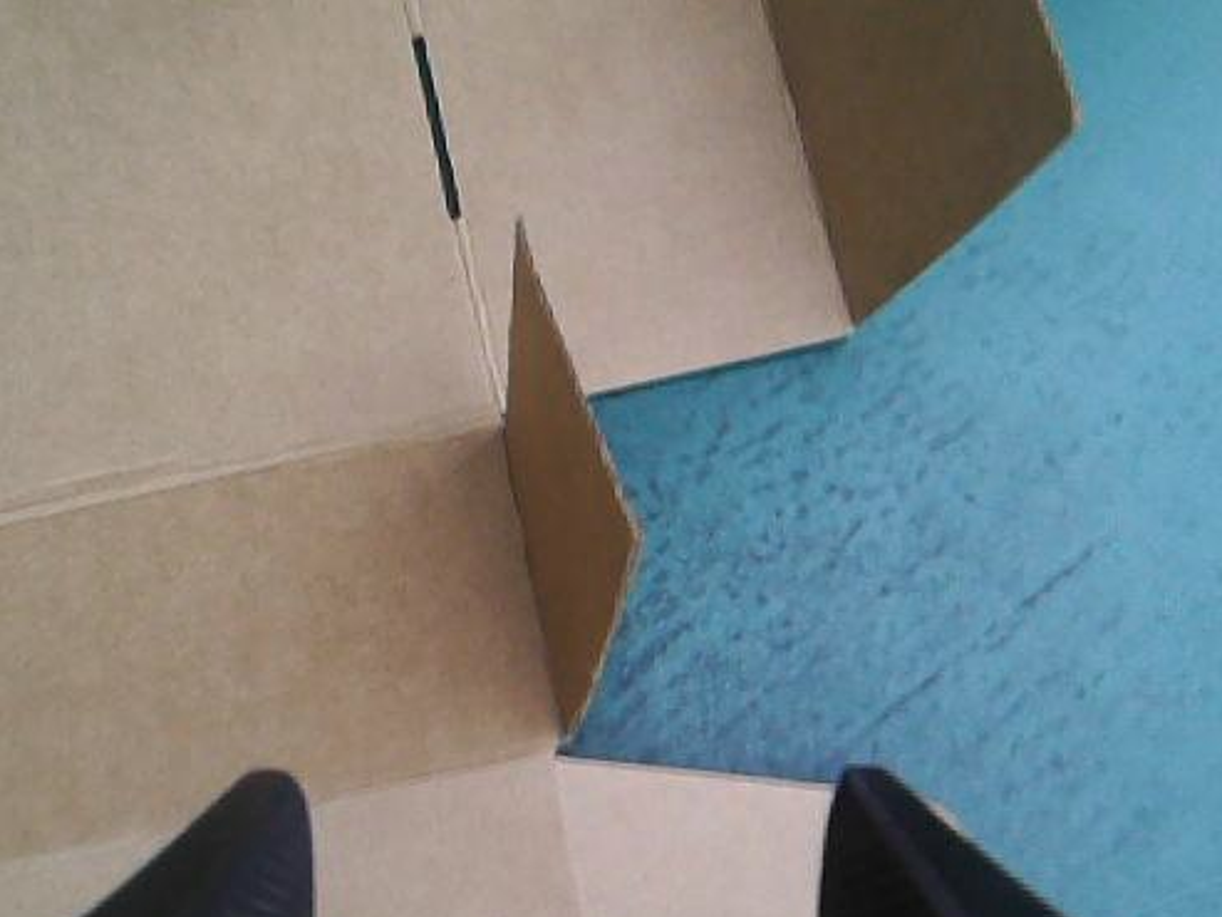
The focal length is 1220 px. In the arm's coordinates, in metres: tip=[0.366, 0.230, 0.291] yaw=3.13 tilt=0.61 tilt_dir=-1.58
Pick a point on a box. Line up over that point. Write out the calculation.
Box: pixel (154, 499)
Spot straight below the gripper: (541, 852)
Error right in the image ≈ -0.111 m
Error up in the image ≈ 0.094 m
Image right, in the arm's axes = (cos(yaw), sin(yaw)) = (cos(3.13), sin(3.13)) = (-1.000, 0.012)
Image up, in the arm's axes = (-sin(yaw), cos(yaw)) = (-0.012, -1.000)
Move = error right × image right + error up × image up = -0.111 × (-1.000, 0.012) + 0.094 × (-0.012, -1.000) = (0.110, -0.095) m
New position = tip + move = (0.366, 0.230) + (0.110, -0.095) = (0.476, 0.135) m
Distance to move = √(0.110² + (-0.095)²) = 0.145 m
Lined up before moving (within 0.02 m)? 0.145 ≥ 0.02, so no
